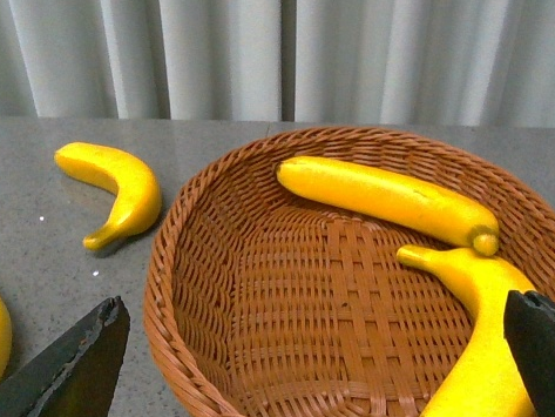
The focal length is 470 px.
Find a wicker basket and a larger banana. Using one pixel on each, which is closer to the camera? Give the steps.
Wicker basket: at (304, 348), depth ≈ 28.0 cm
Larger banana: at (408, 201), depth ≈ 36.1 cm
Comparison: 28.0 < 36.1
Closer to the camera: wicker basket
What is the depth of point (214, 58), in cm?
63.6
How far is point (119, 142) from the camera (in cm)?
57.6
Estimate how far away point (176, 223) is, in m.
0.30
